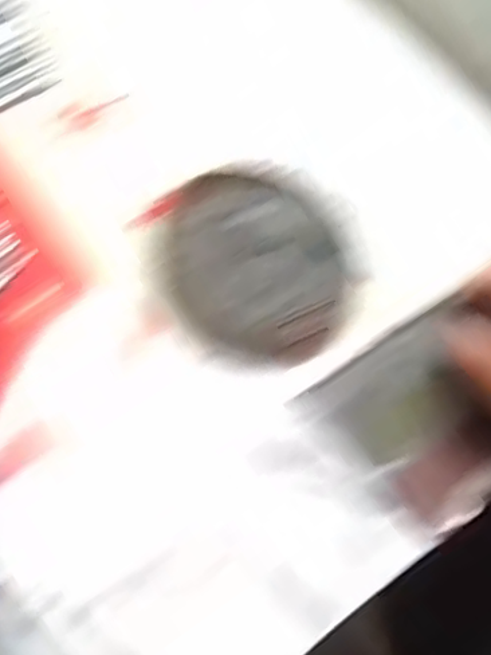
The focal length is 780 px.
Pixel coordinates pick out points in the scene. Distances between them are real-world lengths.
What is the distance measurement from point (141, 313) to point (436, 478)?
7.13 inches

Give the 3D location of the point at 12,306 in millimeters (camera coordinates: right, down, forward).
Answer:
(-127, -11, 422)

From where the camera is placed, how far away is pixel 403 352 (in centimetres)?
42.3

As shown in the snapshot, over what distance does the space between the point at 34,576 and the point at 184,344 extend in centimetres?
14.1

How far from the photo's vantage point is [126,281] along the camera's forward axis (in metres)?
0.436

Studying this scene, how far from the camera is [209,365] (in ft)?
1.345

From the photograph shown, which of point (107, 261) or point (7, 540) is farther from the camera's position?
point (107, 261)

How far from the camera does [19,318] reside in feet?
1.380

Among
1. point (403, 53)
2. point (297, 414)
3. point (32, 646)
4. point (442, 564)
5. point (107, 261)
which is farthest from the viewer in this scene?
point (442, 564)

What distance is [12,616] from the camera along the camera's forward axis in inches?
13.24

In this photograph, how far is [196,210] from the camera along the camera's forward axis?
45.0cm

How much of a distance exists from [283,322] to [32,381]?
13.7 cm

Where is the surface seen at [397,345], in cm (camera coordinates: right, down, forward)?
(8.1, 1.0, 42.4)

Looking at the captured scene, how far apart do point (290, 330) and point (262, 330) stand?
15 mm

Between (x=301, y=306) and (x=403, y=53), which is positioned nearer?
(x=301, y=306)

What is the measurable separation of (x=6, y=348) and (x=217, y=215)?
0.141 m

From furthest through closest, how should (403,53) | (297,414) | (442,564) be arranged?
(442,564) > (403,53) > (297,414)

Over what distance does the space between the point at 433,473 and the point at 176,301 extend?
0.545ft

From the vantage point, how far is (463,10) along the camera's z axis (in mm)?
637

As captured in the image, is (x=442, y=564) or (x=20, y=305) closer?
(x=20, y=305)

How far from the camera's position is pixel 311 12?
570 millimetres

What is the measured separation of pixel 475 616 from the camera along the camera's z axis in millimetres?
593

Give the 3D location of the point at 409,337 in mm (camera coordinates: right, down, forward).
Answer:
(87, 6, 421)
